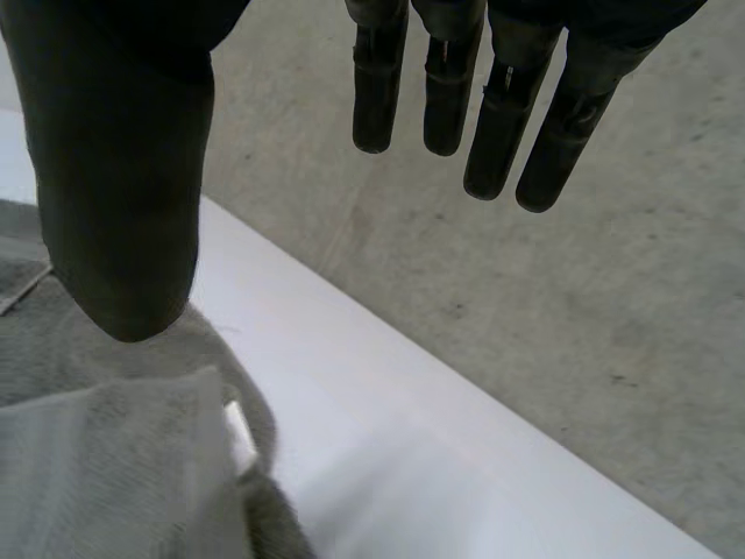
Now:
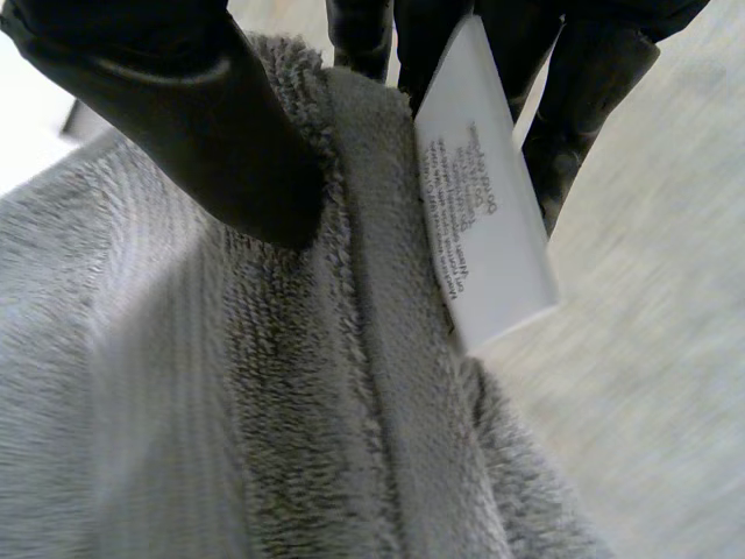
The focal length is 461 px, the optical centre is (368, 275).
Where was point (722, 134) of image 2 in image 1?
out of view
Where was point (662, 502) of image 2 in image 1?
out of view
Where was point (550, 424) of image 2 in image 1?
[643, 345]
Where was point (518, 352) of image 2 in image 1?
[599, 272]
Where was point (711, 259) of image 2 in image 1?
out of view
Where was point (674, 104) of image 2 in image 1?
out of view
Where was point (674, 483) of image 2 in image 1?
out of view
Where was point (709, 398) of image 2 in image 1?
out of view
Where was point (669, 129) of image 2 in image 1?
out of view
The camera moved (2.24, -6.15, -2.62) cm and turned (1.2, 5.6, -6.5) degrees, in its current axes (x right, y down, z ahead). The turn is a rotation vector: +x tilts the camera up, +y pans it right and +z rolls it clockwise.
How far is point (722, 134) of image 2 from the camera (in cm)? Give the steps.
In image 1: out of view, so can't triangulate
Estimated depth ≈ 49.0 cm
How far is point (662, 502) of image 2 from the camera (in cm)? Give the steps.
In image 1: out of view, so can't triangulate
Estimated depth ≈ 51.3 cm
